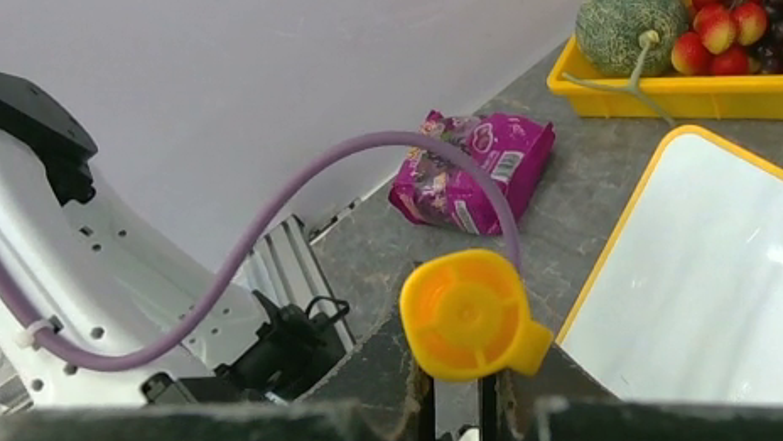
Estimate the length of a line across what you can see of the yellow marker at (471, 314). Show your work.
Physical size ≈ 1.7 cm
Endpoints: (452, 255), (491, 372)
Apparent size = √((491 − 452)² + (372 − 255)²) = 123 px
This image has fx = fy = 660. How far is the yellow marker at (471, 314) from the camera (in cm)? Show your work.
Depth = focal length × physical size / apparent size = 660 × 1.7 / 123 = 9.1 cm
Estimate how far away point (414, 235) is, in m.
0.776
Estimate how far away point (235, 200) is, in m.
0.871
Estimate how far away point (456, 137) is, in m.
0.739
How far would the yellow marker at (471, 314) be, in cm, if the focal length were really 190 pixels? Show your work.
Depth = focal length × physical size / apparent size = 190 × 1.7 / 123 = 2.6 cm
